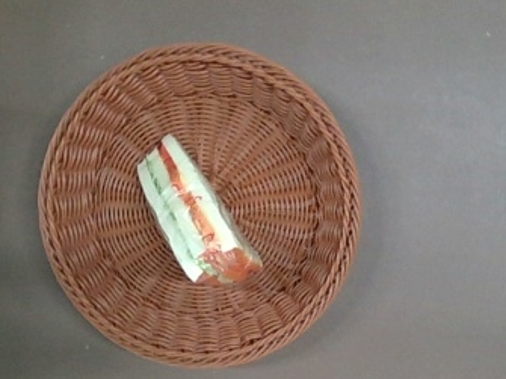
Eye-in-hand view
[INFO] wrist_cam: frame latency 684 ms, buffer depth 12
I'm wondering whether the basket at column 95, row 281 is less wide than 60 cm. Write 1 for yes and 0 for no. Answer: 1
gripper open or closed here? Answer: can't tell, no gripper in view
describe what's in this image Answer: A round brown woven basket on a plain grey surface, with one pale wrapped package with red-orange and green markings lying in it.
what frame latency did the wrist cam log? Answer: The logged frame latency was 684 ms.
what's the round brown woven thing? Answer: a wicker-style basket
